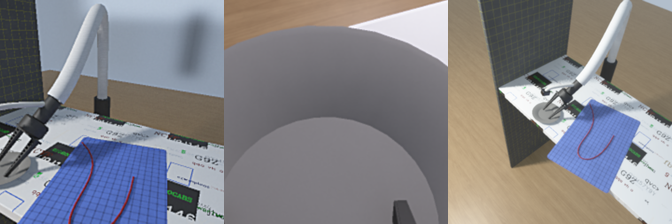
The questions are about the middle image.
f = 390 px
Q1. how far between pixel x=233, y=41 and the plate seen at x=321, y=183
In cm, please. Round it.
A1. approximately 105 cm

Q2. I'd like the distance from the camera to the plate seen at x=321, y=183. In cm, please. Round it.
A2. approximately 14 cm

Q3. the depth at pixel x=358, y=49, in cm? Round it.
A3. approximately 14 cm

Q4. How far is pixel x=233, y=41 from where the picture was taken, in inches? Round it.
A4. approximately 44 in

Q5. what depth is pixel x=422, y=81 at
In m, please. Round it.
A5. approximately 0.14 m

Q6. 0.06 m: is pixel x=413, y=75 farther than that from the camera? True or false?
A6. true

